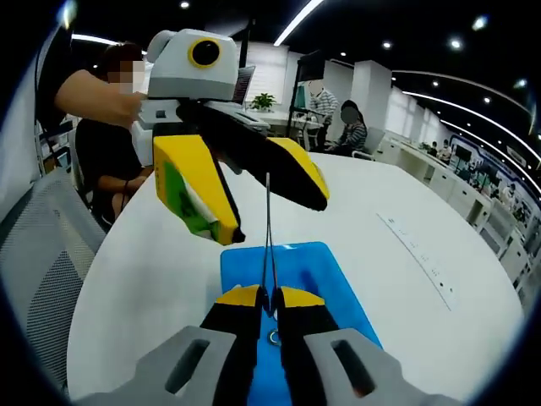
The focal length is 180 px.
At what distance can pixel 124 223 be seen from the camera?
0.813 feet

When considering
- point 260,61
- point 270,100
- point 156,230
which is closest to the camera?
point 156,230

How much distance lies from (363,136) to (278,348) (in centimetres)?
216.1

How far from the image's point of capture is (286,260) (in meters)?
0.203

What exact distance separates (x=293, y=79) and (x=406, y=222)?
14.539 ft

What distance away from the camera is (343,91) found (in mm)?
3638

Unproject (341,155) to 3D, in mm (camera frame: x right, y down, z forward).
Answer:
(827, -603, 1925)

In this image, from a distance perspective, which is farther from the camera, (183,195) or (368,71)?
(368,71)

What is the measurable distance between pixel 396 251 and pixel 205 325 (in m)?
0.344

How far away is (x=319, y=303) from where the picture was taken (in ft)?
0.276

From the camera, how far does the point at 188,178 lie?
6.2 cm

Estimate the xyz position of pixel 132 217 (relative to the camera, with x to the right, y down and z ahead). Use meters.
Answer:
(-0.265, 0.021, 0.265)

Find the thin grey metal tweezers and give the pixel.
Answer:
(269, 227)

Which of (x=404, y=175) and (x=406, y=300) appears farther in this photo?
(x=404, y=175)

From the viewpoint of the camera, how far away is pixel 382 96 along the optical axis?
2988 millimetres

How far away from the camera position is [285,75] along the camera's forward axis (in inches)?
135.23

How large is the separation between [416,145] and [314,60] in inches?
179.67

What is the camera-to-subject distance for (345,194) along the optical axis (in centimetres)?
44.2
